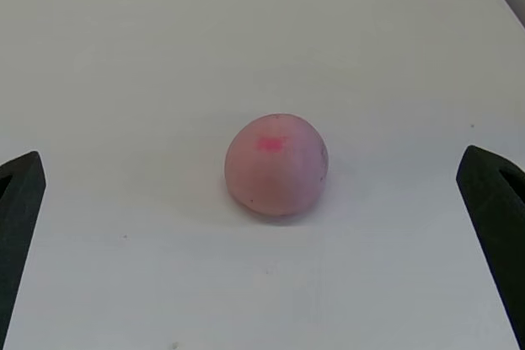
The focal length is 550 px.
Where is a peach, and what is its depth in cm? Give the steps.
Position in the image: (276, 165)
Opposite edges: (276, 114), (276, 220)
Span in pixels = 220 - 114 = 106 px
True span ≈ 5.8 cm
Distance from the camera = focal length · true span / span in pixels = 550 · 5.8 / 106 = 30.1 cm
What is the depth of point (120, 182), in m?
0.324
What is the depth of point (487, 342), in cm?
25.2
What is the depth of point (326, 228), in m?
0.300
